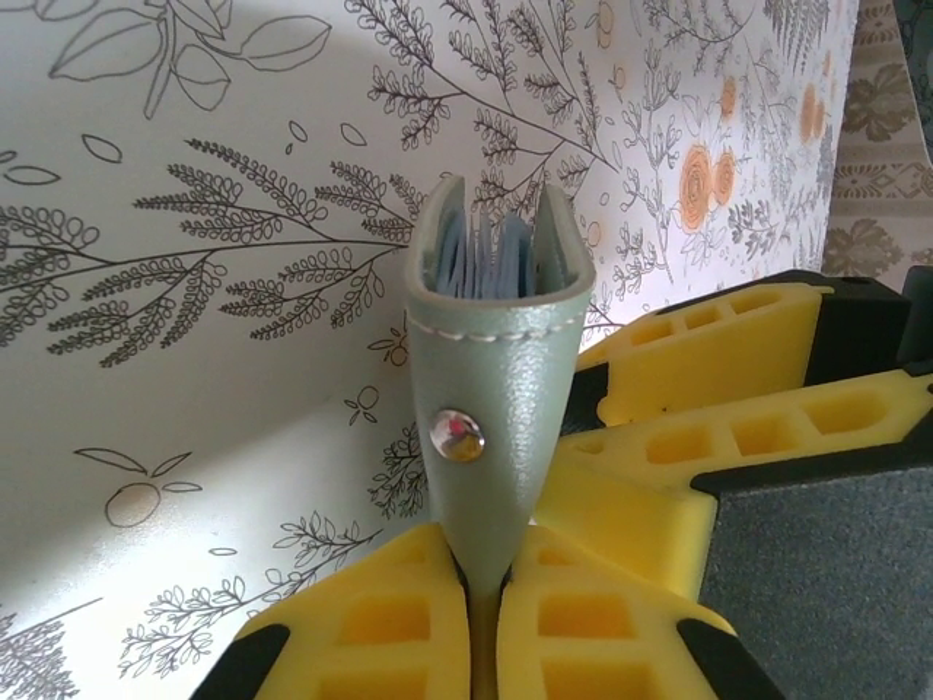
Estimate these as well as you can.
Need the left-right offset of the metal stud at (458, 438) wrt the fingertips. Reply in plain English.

3 millimetres to the left.

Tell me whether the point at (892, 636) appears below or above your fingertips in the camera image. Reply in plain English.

The point at (892, 636) appears below the fingertips in the camera image.

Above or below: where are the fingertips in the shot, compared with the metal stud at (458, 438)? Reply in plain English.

In the shot, the fingertips are below the metal stud at (458, 438).

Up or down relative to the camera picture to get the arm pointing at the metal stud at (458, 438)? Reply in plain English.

Up, in its own frame.

